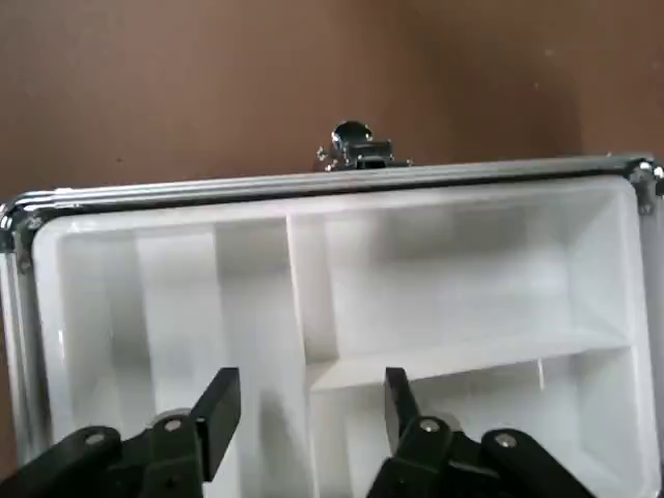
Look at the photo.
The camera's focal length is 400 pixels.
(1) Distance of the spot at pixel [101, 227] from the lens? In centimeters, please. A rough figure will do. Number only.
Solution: 14
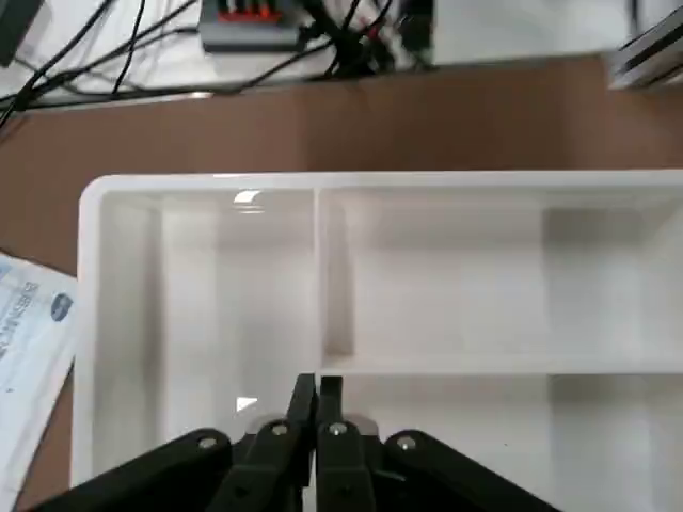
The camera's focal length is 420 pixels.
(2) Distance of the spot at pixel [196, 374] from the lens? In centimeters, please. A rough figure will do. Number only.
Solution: 18
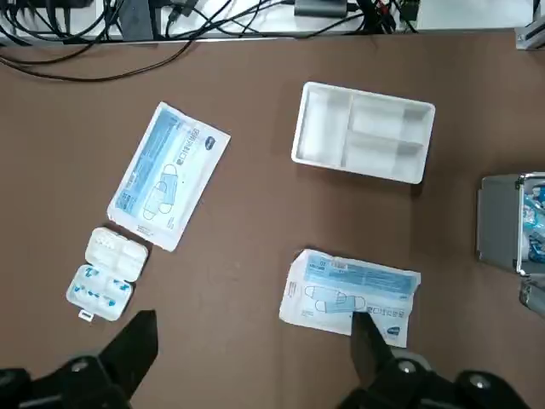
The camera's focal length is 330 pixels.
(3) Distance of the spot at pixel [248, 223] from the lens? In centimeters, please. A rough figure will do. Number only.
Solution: 62
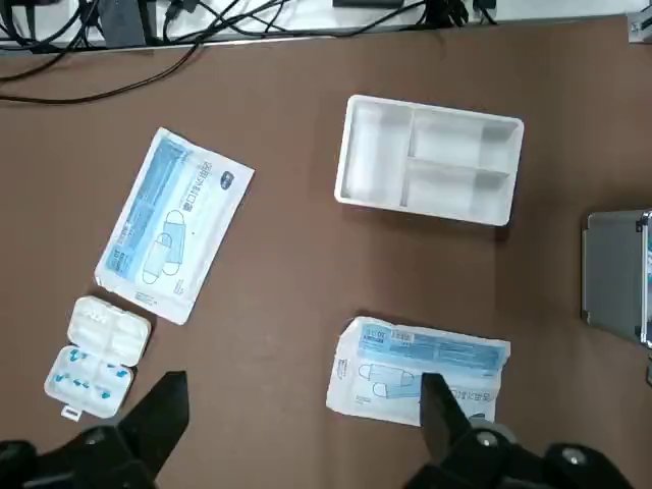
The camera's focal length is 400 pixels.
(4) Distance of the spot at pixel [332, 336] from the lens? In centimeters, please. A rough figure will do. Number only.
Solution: 57
